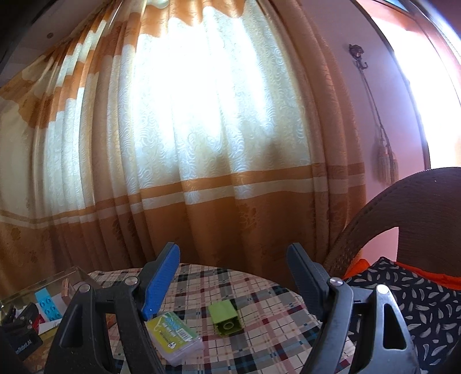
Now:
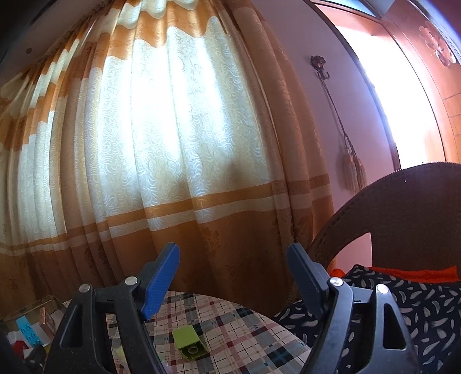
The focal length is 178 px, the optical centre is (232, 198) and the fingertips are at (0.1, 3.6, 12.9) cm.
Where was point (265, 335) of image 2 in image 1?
[300, 313]
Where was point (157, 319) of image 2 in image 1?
[189, 293]
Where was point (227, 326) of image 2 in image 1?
[263, 302]
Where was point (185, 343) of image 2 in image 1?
[221, 318]
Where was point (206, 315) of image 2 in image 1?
[241, 291]
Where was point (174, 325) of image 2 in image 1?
[207, 300]
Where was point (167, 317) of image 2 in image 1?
[200, 291]
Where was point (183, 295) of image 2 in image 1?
[217, 270]
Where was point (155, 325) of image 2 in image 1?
[187, 299]
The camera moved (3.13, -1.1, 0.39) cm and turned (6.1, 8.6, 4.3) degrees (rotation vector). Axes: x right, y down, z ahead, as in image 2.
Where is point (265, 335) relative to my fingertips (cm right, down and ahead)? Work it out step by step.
Match in image 1: (300, 313)
Lens distortion: too large to triangulate
Depth by eye ~ 17.3 cm
Right of the camera ~ 4.2 cm
Down from the camera ~ 17.4 cm
From the fingertips = (right, down, depth) - fingertips = (4.2, 17.4, 17.3) - (0.1, 3.6, 12.9) = (4.1, 13.8, 4.4) cm
Would closing now pinch that exact spot? no
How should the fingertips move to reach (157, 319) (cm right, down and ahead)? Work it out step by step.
Match in image 1: (189, 293)
Lens distortion: too large to triangulate
Depth by eye ~ 23.9 cm
Right of the camera ~ -13.2 cm
Down from the camera ~ 21.5 cm
From the fingertips = (right, down, depth) - fingertips = (-13.2, 21.5, 23.9) - (0.1, 3.6, 12.9) = (-13.3, 17.9, 11.0) cm
Would closing now pinch that exact spot? no
